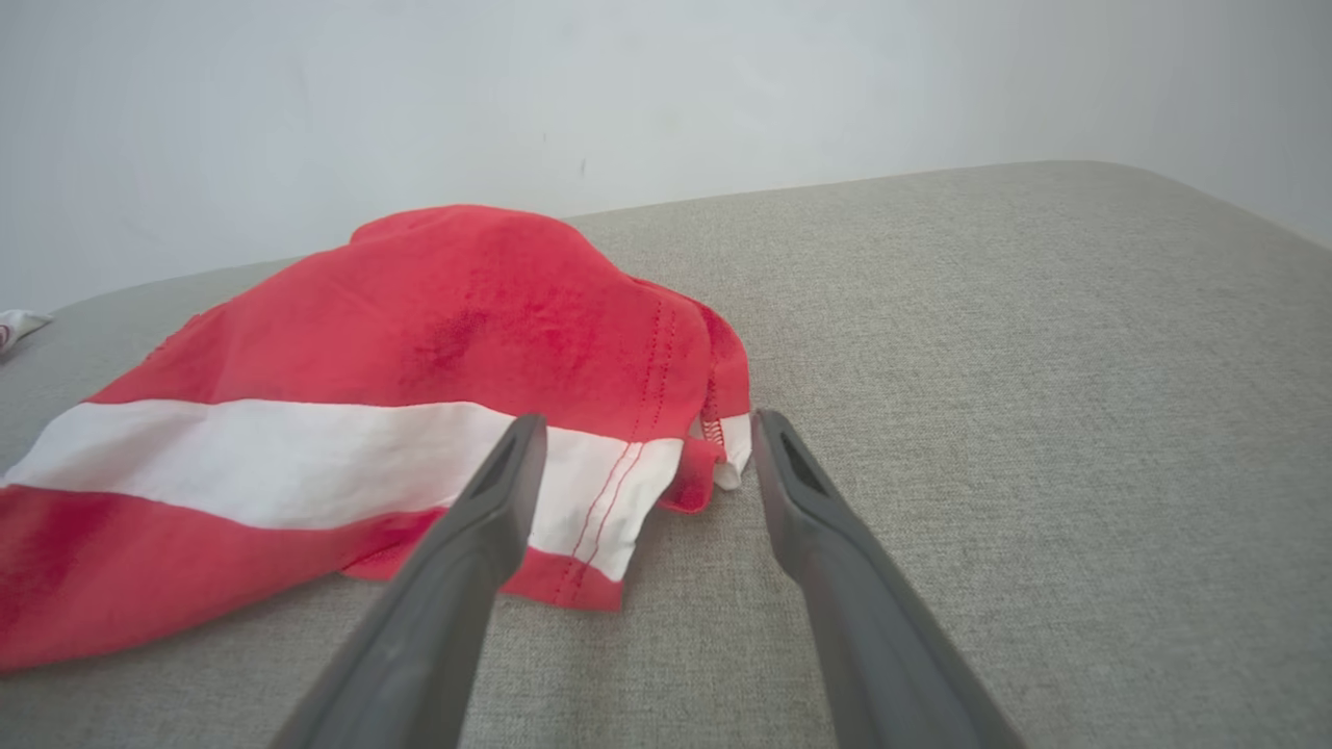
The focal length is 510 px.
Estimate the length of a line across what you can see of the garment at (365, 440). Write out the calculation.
Physical span: about 11.2 cm
Edge pixels: (345, 245), (380, 578)
Span in pixels = sqrt((380 - 345)^2 + (578 - 245)^2) = 335 px
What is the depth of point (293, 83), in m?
0.530
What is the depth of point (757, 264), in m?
0.291
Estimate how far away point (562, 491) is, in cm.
15.2
